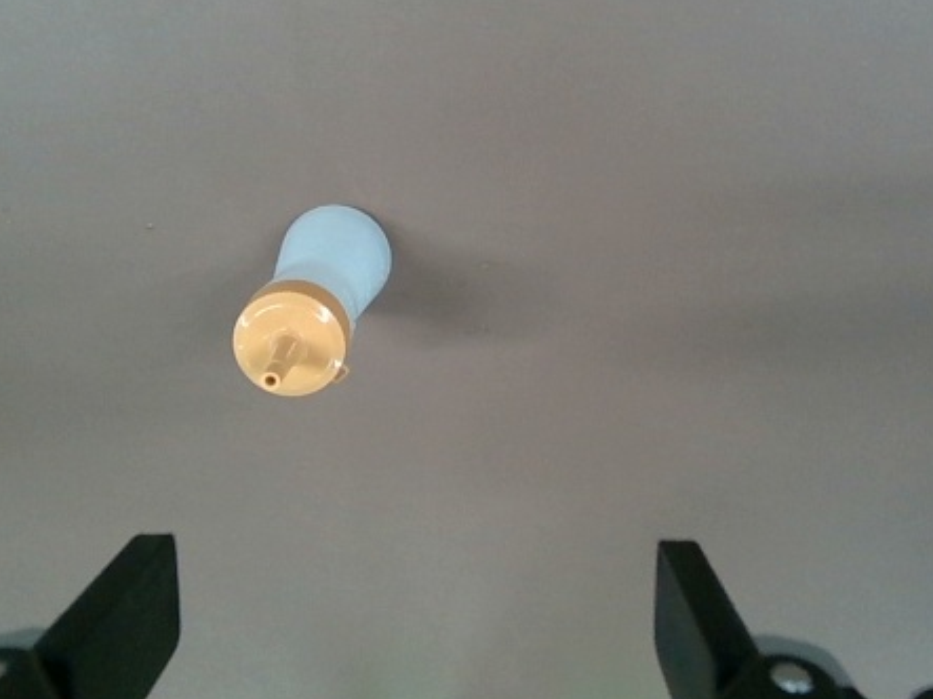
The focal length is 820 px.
What's the straight-line gap from fingertip to the bottle seen at [310, 306]? Reply in plain English. The gap between the jaw tips and the bottle seen at [310, 306] is about 0.220 meters.
